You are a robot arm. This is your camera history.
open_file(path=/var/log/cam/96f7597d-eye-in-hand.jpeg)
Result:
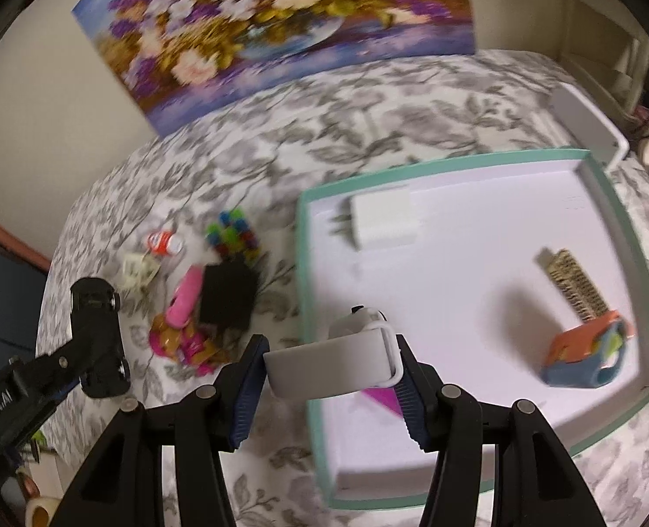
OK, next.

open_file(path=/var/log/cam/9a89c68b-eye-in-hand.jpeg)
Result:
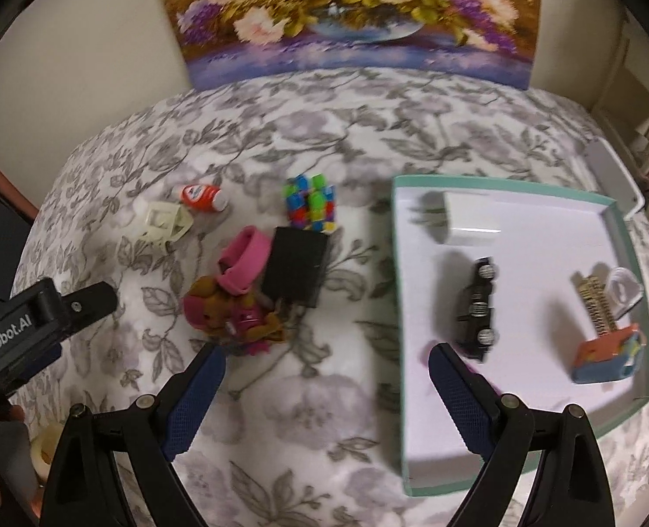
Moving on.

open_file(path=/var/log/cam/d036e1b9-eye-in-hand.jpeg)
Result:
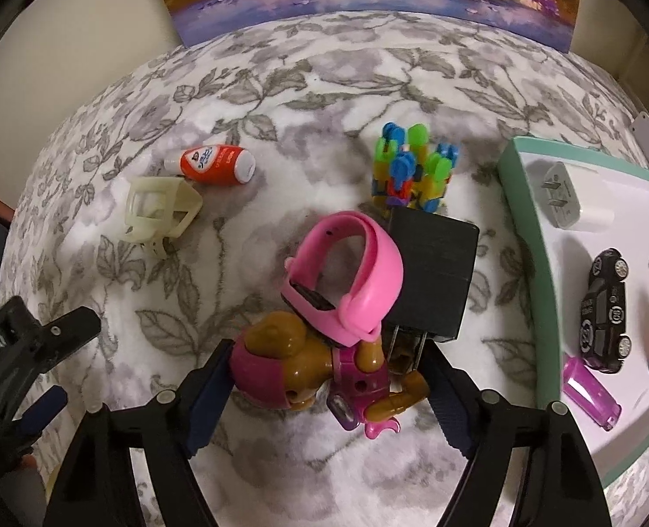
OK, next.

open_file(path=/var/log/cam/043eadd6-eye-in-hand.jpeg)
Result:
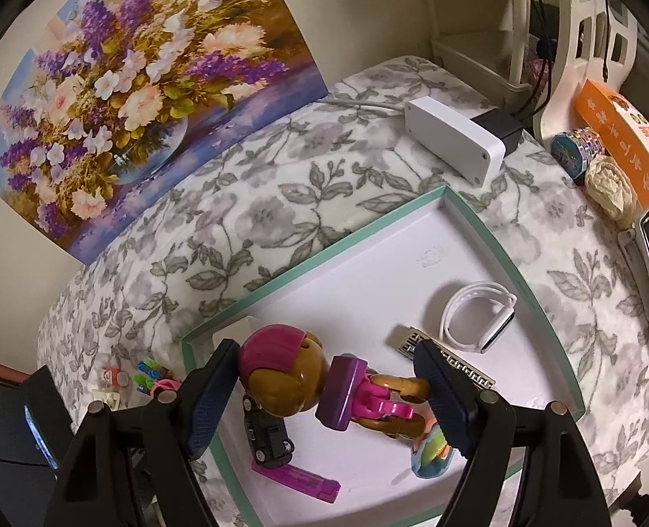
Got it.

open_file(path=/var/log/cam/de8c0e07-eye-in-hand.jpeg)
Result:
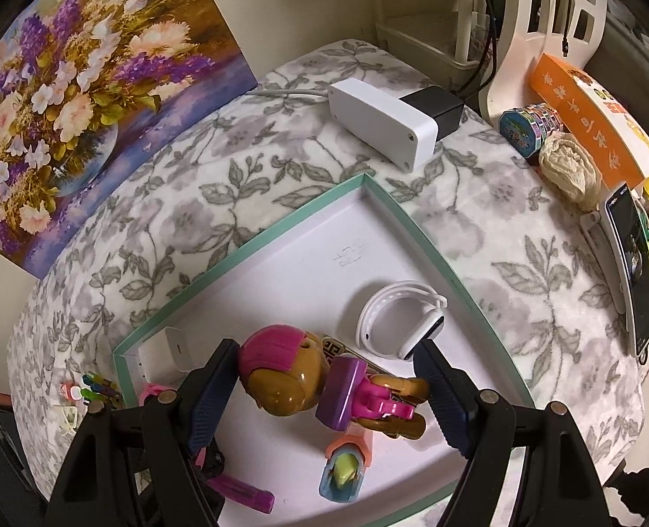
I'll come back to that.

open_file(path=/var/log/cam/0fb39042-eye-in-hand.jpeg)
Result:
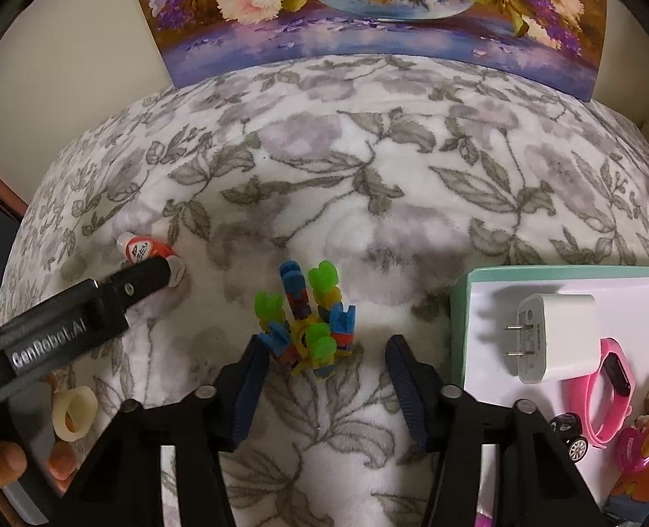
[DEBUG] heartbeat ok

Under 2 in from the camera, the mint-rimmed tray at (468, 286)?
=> No.
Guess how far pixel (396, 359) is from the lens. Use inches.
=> 3.7
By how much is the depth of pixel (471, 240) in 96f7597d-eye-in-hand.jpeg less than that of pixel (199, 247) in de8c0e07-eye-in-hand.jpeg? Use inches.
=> 2.4
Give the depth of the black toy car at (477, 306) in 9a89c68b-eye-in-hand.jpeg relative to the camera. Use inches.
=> 5.9
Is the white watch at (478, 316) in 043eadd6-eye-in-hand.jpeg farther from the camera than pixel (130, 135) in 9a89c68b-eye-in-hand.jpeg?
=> No.
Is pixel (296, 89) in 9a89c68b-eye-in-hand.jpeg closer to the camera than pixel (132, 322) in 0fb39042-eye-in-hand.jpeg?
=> No.
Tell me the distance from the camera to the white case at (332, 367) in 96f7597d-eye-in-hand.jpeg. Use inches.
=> 3.3
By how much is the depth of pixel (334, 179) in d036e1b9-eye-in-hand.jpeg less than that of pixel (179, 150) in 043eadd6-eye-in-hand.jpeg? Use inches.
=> 7.3
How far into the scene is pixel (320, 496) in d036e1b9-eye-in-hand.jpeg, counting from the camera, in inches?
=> 4.0
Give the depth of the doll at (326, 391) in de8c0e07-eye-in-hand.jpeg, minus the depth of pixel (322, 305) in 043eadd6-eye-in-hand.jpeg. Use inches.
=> -5.4
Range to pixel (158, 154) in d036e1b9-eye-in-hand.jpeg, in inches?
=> 6.9
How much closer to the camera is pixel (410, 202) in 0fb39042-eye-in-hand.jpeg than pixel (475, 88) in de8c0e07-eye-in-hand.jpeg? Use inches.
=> 2.9
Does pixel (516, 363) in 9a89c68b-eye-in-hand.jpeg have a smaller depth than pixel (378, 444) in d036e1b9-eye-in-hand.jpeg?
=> No.
